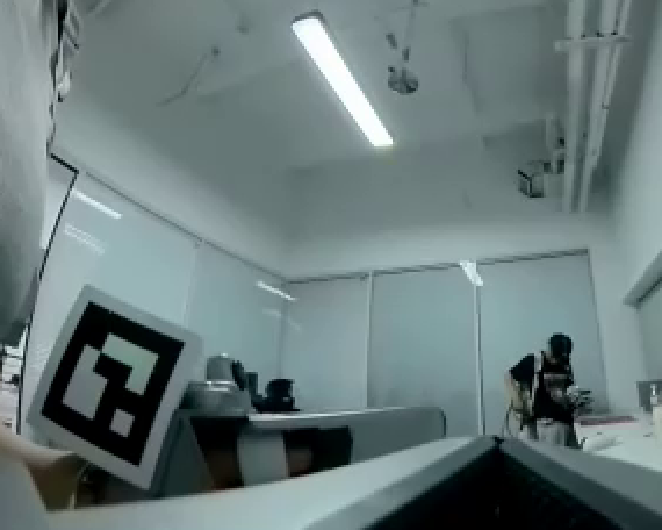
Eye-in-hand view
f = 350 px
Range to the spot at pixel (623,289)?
Around 230.6 cm.
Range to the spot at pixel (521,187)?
Around 309.4 cm.
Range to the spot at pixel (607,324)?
Around 232.3 cm.
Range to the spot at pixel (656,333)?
Around 177.4 cm.
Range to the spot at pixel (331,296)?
Around 405.2 cm.
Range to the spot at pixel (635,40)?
Around 130.0 cm.
